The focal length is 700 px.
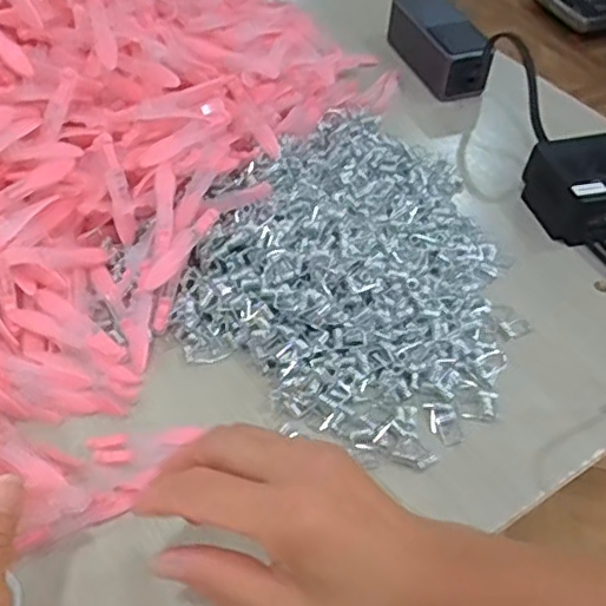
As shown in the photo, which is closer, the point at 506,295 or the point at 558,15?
the point at 506,295

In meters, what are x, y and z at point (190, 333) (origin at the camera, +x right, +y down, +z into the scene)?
(-0.078, 0.021, 0.477)

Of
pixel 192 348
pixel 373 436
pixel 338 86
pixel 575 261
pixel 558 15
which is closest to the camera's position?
pixel 373 436

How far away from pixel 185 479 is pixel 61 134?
0.32 meters

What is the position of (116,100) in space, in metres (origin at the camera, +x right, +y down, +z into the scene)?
(-0.140, -0.151, 0.527)

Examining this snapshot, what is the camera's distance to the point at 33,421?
43.1 centimetres

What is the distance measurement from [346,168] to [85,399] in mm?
280

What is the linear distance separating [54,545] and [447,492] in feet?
0.76

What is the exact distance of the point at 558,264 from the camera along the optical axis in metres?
0.55

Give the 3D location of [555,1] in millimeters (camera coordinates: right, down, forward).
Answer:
(748, -889, 2135)

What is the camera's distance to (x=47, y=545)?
38.1 centimetres

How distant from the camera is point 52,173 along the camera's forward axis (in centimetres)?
48.9

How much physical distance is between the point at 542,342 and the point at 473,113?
274 millimetres

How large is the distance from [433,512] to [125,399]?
0.20 m

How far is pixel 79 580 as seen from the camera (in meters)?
0.37

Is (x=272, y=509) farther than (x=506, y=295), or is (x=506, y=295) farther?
(x=506, y=295)

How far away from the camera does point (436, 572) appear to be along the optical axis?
28.3 cm

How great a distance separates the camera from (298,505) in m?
0.27

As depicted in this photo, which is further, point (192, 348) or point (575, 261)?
point (575, 261)

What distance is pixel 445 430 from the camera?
44.2 cm

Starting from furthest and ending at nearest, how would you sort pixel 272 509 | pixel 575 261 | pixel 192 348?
pixel 575 261
pixel 192 348
pixel 272 509

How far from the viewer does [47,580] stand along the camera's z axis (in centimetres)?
37.0

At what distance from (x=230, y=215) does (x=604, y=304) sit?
0.941 ft
